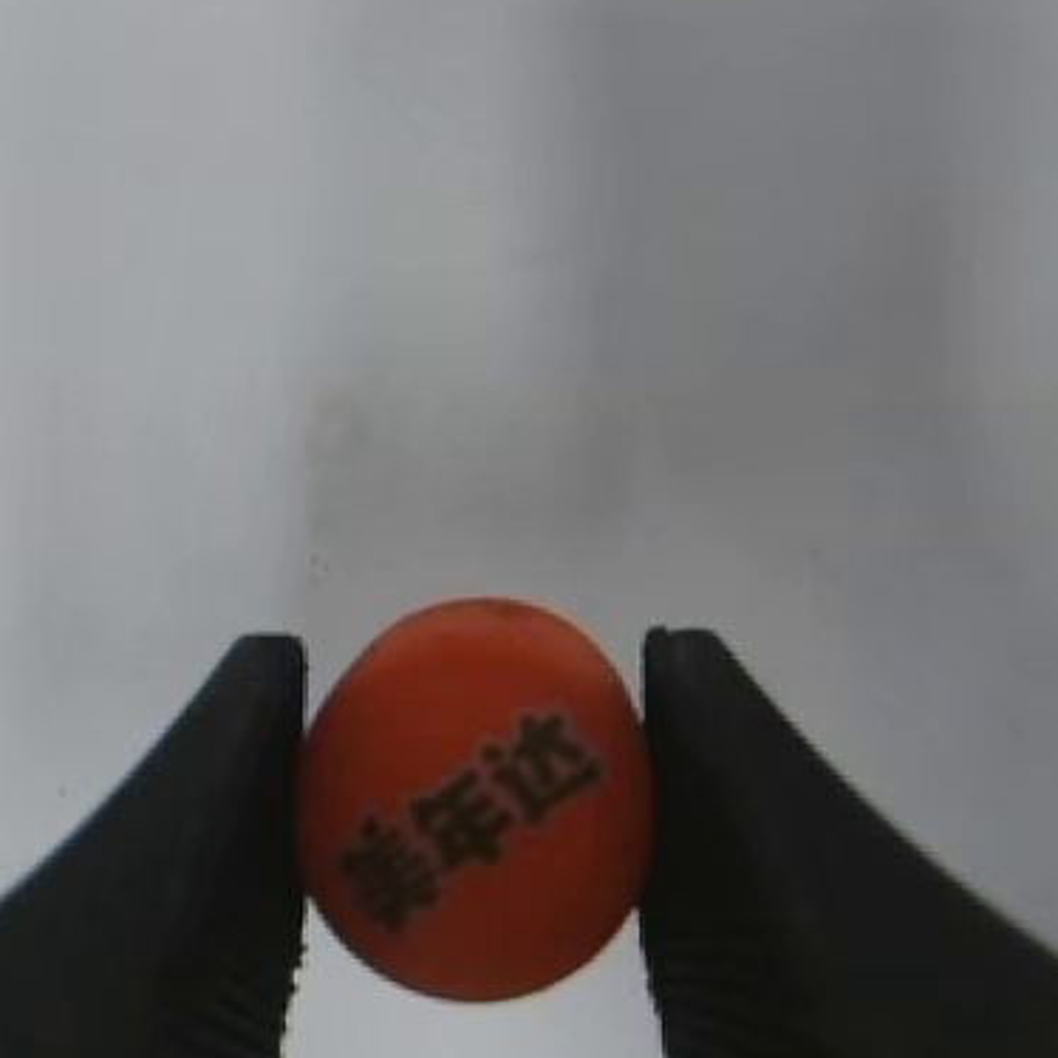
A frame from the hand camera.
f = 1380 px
* **the small orange cap aperture needed (millimetres):** 26
* **the small orange cap distance from lens (millimetres):** 102
